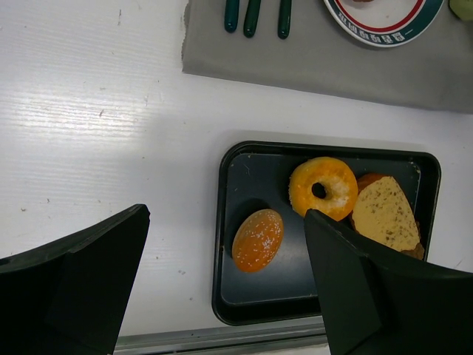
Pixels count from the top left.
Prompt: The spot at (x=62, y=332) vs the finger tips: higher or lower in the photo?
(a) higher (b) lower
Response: (b)

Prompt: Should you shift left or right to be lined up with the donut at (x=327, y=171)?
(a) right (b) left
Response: (a)

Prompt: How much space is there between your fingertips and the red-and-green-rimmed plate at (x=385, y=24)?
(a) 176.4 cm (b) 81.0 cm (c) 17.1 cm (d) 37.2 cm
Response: (d)

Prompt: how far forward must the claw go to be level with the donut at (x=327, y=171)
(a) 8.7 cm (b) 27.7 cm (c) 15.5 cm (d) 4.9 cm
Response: (c)

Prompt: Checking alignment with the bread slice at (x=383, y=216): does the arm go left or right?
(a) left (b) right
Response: (b)

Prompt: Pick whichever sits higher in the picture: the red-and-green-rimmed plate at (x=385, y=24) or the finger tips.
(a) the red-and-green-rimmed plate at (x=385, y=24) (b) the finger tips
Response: (a)

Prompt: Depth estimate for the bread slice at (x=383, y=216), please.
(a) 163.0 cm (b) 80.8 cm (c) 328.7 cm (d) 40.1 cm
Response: (d)

